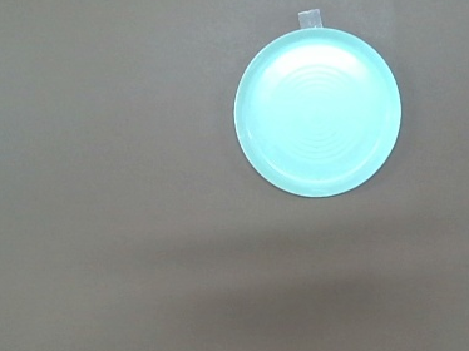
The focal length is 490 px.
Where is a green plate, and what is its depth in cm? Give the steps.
Pixel: (319, 113)
Edges: (257, 172), (377, 52)
Span in pixels = √((377 − 257)² + (172 − 52)²) = 170 px
True span ≈ 18.7 cm
Distance from the camera = focal length × true span ÷ span in pixels = 490 × 18.7 ÷ 170 = 53.9 cm
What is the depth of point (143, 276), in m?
0.601
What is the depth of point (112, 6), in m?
0.534
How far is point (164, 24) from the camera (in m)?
0.536
